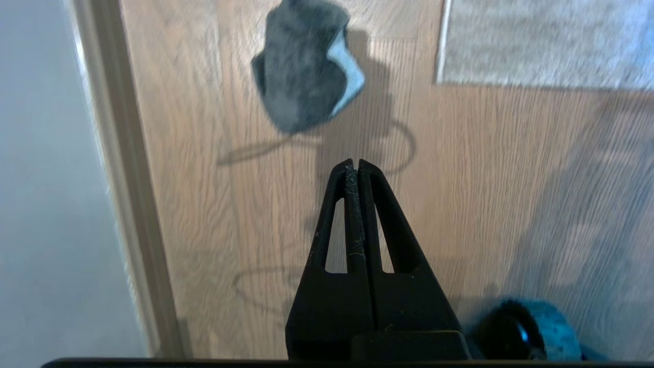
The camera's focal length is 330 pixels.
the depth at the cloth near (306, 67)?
15.8 inches.
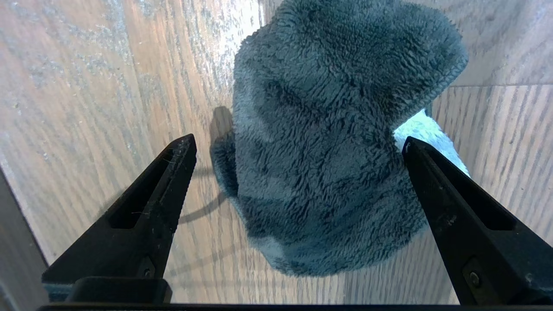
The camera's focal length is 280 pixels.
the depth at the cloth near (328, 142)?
4.8 inches.
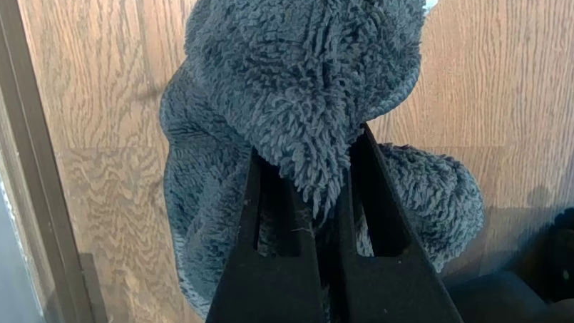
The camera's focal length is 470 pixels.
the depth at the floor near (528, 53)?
18.7 inches.
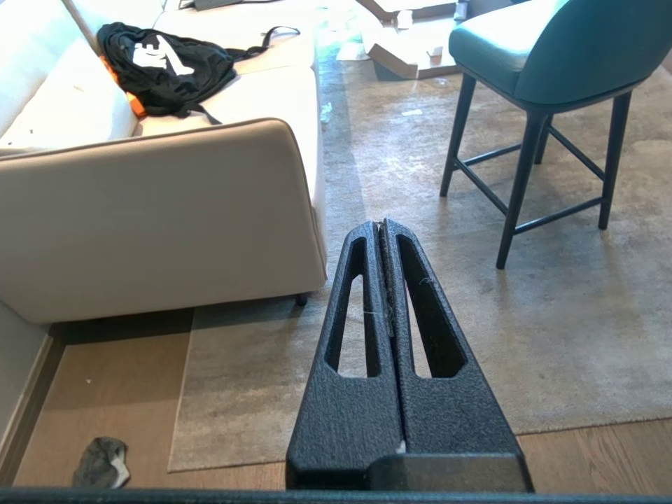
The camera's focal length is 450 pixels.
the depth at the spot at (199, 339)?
52.9 inches.
